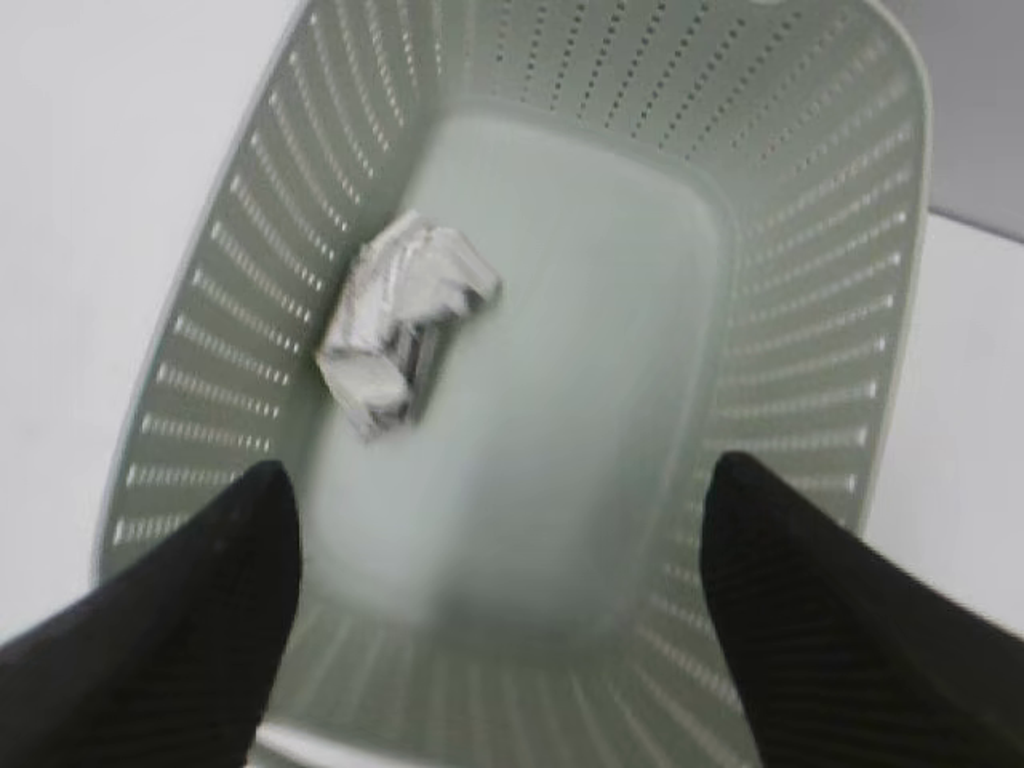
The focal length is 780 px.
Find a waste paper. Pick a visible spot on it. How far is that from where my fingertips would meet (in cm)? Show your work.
Where the fingertips would meet: pixel (507, 519), depth: about 12.1 cm
Waste paper: pixel (402, 320), depth: about 24.5 cm
Ahead = object depth - fingertip depth = 24.5 - 12.1 = 12.4 cm
Right of the fingertips: about -3.4 cm
Down from the fingertips: about -3.6 cm
Total distance = sqrt(ahead^2 + right^2 + down^2) = sqrt(12.4^2 + (-3.4)^2 + (-3.6)^2) = 13.4 cm
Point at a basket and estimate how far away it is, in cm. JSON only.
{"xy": [800, 416], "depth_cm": 19.9}
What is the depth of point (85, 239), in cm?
24.0
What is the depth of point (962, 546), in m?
0.257
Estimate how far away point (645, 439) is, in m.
0.251
